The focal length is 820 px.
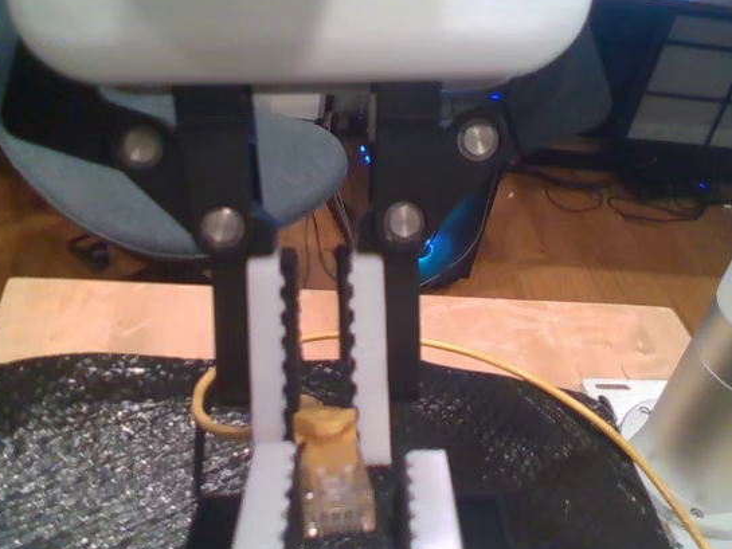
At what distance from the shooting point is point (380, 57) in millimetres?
117

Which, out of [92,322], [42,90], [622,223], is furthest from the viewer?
[622,223]

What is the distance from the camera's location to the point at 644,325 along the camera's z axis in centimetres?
82.9

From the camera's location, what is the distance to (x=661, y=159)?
103.09 inches

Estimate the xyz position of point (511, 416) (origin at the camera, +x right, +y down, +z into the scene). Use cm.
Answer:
(10.3, 10.1, 58.3)

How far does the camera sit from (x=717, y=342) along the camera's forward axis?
0.559 m

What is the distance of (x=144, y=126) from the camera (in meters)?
0.140

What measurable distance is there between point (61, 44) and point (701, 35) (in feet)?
8.187

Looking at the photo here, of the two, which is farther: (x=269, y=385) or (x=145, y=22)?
(x=269, y=385)

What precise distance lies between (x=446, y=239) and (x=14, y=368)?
4.751ft

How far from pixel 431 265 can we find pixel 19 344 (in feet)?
4.515

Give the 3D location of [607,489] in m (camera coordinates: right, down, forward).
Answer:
(0.161, 0.143, 0.546)

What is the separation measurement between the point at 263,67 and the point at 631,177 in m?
2.728

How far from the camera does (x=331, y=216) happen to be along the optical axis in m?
2.120

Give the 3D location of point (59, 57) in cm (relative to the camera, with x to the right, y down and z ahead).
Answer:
(-4.2, -3.0, 11.5)

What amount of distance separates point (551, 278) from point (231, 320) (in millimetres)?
2125

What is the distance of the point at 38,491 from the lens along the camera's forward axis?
0.473 meters

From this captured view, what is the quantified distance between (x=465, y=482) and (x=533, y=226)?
6.348 ft

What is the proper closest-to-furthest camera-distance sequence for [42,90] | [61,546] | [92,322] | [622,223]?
[42,90] < [61,546] < [92,322] < [622,223]

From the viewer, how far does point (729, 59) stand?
237.1 centimetres

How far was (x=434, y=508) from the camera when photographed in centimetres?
11.6

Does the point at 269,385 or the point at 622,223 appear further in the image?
the point at 622,223

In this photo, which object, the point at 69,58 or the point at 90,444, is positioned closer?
the point at 69,58
